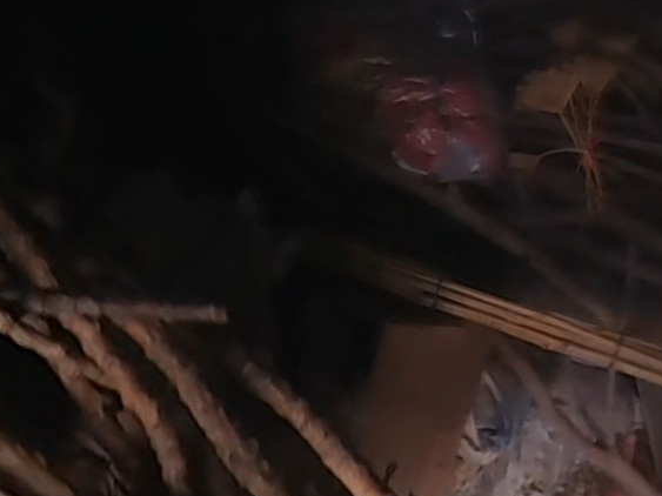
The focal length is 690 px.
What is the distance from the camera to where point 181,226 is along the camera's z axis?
2.352 feet

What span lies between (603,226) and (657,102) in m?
0.213

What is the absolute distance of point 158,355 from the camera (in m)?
0.372

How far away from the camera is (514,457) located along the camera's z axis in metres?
1.295

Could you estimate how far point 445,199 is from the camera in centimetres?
100.6

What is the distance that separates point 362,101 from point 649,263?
49.9cm

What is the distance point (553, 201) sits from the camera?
1.087 m

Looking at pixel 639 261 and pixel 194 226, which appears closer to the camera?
pixel 194 226

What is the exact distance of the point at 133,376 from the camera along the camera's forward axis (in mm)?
362

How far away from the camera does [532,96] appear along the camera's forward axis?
0.996 m

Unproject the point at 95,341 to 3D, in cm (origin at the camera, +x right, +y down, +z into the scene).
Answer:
(-11.3, 4.5, 35.6)

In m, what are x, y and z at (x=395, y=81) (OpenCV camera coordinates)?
(0.093, -0.237, 0.957)

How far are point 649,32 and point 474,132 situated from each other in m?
0.328

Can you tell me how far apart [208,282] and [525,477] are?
883 mm

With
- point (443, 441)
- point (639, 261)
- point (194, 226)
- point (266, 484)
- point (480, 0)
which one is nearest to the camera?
point (266, 484)

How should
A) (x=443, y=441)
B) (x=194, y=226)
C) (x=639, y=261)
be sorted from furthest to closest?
(x=639, y=261) → (x=443, y=441) → (x=194, y=226)

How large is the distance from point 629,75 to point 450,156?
0.331 m

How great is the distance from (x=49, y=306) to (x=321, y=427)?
0.152 m

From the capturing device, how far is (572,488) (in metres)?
1.501

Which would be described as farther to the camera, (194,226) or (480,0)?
(480,0)

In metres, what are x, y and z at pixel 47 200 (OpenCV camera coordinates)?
(-0.164, -0.029, 0.425)

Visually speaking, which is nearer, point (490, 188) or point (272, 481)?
point (272, 481)

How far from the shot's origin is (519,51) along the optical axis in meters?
1.211
